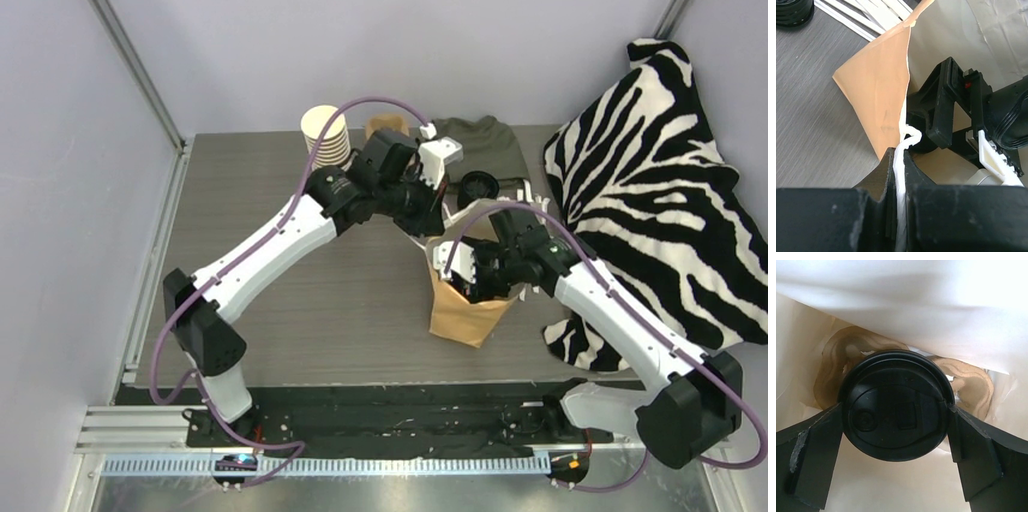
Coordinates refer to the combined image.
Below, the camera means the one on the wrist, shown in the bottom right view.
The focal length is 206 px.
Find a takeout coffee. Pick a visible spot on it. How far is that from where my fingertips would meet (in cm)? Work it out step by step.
Where the fingertips would meet: pixel (895, 410), depth ≈ 14.9 cm
Takeout coffee: pixel (888, 383), depth ≈ 13.4 cm
Forward = object depth − fingertip depth = 13.4 − 14.9 = -1.5 cm
Right of the fingertips ≈ -0.4 cm
Down from the fingertips ≈ -1.9 cm
Straight-line distance = √(forward² + right² + down²) = √((-1.5)² + (-0.4)² + (-1.9)²) = 2.5 cm
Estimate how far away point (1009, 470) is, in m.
0.070
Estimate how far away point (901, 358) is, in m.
0.140
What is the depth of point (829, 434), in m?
0.121
